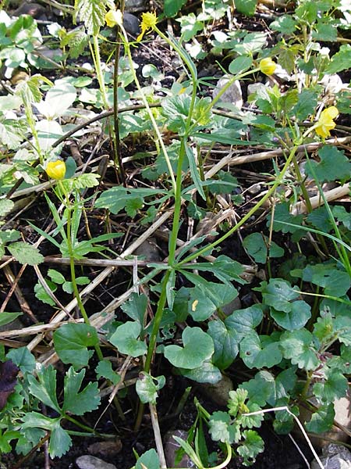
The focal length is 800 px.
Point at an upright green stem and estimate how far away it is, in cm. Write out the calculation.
Location: (74, 277)
Edges: (66, 204), (99, 359)
Span in pixels = √((99 − 66)² + (359 − 204)²) = 158 px
Physical span ≈ 10.2 cm
Distance from the camera = focal length × physical span / span in pixels = 800 × 10.2 / 158 = 51.6 cm
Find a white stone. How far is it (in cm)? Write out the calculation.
Location: (230, 92)
Edges: (218, 80), (242, 106)
Span in pixels = √((242 − 218)² + (106 − 80)²) = 35 px
Physical span ≈ 3.2 cm
Distance from the camera = focal length × physical span / span in pixels = 800 × 3.2 / 35 = 73.1 cm
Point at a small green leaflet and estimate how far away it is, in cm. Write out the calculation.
Location: (125, 198)
Edges: (95, 203), (167, 192)
Span in pixels = √((167 − 95)² + (203 − 192)²) = 73 px
Physical span ≈ 5.0 cm
Distance from the camera = focal length × physical span / span in pixels = 800 × 5.0 / 73 = 54.8 cm
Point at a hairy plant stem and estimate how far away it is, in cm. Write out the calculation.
Location: (148, 107)
Edges: (122, 26), (175, 193)
Span in pixels = √((175 − 122)² + (193 − 26)²) = 175 px
Physical span ≈ 11.5 cm
Distance from the camera = focal length × physical span / span in pixels = 800 × 11.5 / 175 = 52.6 cm
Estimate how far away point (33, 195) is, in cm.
65.1
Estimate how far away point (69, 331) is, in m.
0.518
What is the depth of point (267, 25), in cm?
81.5
